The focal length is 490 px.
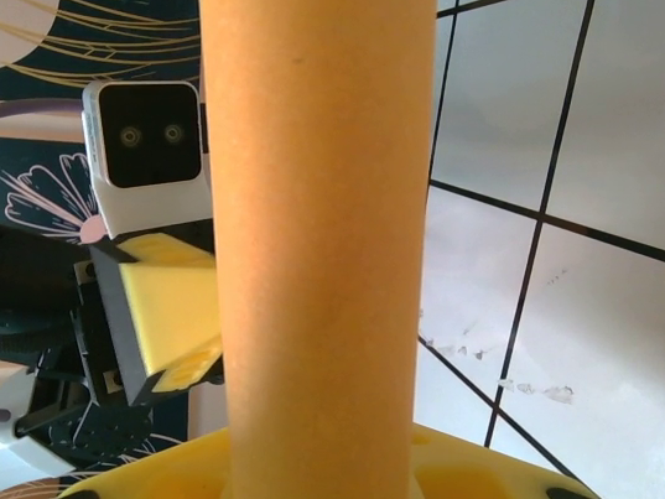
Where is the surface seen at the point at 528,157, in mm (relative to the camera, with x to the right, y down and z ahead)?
(92, -43, 234)

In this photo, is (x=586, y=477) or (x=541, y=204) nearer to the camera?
(x=586, y=477)

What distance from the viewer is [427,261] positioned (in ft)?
1.043

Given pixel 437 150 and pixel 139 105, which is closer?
pixel 139 105

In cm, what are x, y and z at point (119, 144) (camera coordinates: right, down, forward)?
(-8.6, -4.2, 19.3)

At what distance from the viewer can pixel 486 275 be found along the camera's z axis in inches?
10.36

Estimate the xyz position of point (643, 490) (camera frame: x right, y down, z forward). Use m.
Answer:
(0.112, 0.087, 0.179)

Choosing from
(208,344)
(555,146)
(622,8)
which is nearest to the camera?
(208,344)

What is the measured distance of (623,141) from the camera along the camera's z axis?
0.188 metres

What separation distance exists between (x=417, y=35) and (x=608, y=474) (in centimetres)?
20.4

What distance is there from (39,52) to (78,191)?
168 millimetres

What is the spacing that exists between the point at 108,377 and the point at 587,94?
225mm

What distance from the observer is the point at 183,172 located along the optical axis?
20.9 cm

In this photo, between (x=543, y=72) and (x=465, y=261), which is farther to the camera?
(x=465, y=261)

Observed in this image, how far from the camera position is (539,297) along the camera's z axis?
8.95 inches

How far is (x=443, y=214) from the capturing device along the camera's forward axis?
0.984 feet

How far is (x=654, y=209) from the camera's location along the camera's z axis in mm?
177

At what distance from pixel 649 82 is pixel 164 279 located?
180 millimetres

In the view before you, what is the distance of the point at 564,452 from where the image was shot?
0.697ft

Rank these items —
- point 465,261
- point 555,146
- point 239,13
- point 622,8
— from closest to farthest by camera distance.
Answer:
point 239,13
point 622,8
point 555,146
point 465,261

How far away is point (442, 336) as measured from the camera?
30.0 cm

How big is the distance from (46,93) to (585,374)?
632mm
